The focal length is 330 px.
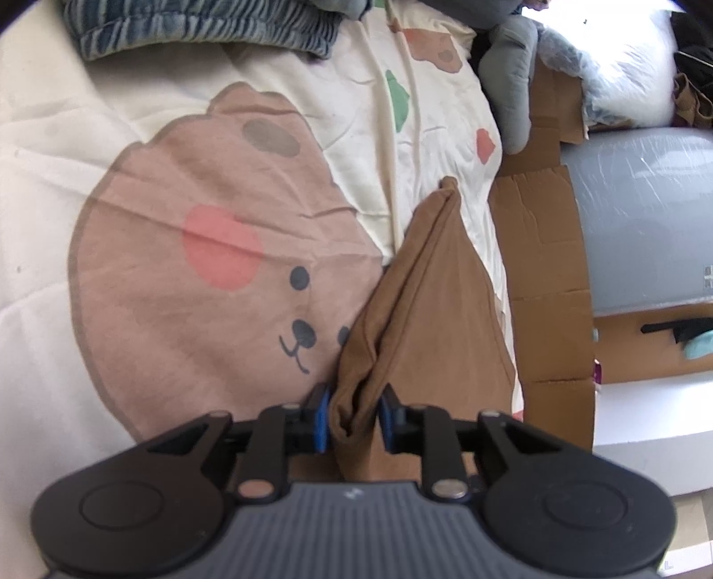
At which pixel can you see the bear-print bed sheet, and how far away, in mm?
[187, 232], 102 mm

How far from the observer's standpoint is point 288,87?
0.152 meters

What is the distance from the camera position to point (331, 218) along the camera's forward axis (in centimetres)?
17.5

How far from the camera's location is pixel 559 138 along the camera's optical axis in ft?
1.836

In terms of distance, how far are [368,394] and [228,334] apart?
6.3cm

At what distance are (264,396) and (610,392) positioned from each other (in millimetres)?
1070

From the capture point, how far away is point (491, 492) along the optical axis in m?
0.054

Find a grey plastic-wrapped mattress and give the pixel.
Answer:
(645,214)

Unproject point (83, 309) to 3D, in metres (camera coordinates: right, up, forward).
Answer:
(-0.077, 0.000, 0.070)

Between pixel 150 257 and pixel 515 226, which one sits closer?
pixel 150 257

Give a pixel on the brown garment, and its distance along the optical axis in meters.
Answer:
(427, 321), 0.237 meters

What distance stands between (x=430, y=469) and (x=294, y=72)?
0.201 m

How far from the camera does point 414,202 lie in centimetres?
27.2

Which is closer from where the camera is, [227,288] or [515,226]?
[227,288]

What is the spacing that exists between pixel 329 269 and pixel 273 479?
0.120 metres

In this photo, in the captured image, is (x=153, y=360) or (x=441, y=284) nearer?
(x=153, y=360)

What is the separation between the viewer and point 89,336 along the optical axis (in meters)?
0.071

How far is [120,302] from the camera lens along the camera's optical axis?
80mm

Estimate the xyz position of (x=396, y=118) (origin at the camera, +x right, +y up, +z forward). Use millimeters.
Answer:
(37, 166, 248)

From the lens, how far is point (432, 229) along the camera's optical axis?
0.256m
